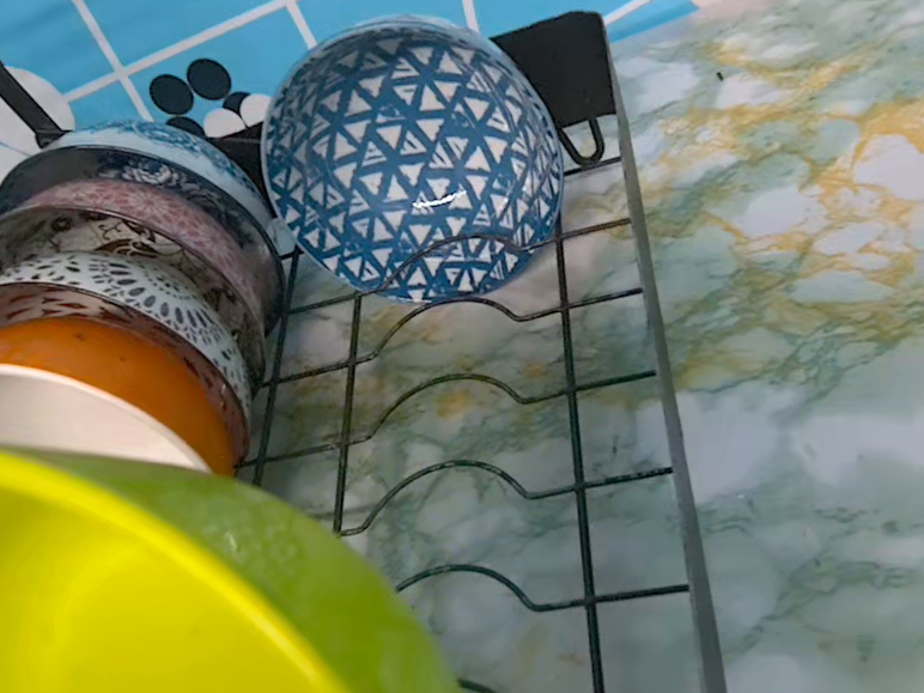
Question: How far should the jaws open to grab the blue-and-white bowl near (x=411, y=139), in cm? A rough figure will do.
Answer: It measures about 11 centimetres.

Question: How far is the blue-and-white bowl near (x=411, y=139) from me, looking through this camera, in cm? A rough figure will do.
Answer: Roughly 31 centimetres from the viewpoint.

